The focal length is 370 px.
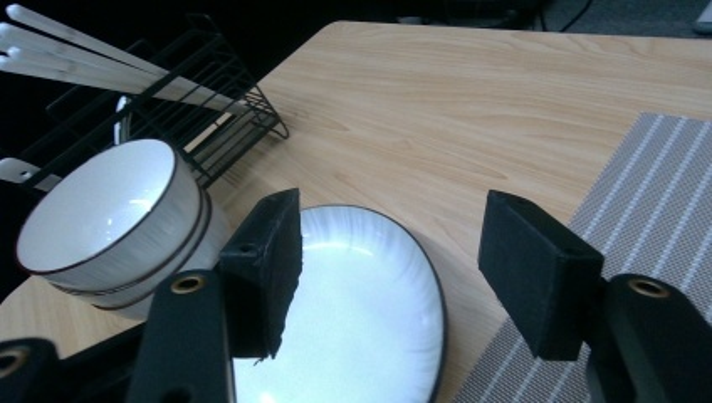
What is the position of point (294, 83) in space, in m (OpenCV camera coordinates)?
(-0.084, -0.164, 0.508)

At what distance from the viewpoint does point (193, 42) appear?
1.395 ft

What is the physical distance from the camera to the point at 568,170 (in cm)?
26.1

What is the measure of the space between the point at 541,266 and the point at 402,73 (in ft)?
1.27

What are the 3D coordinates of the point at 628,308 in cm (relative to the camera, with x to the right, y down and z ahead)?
(4.7, 1.8, 6.2)

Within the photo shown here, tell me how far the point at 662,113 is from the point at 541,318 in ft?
0.91

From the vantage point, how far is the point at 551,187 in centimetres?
25.8

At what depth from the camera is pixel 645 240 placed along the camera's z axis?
21.2cm

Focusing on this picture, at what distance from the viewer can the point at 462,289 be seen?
23.5 centimetres

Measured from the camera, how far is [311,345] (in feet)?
0.78

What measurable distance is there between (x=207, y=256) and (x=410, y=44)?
1.158 ft

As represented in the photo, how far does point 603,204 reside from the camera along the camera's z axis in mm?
236

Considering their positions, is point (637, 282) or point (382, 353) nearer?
point (637, 282)

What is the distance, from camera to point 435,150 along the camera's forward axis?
324 mm

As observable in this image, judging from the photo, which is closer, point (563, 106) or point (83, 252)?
point (83, 252)

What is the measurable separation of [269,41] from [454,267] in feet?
1.85

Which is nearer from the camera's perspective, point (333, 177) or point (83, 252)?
point (83, 252)

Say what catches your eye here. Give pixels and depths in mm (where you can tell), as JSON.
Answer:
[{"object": "white plate", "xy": [353, 309], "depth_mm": 241}, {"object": "black wire rack", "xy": [192, 108]}]
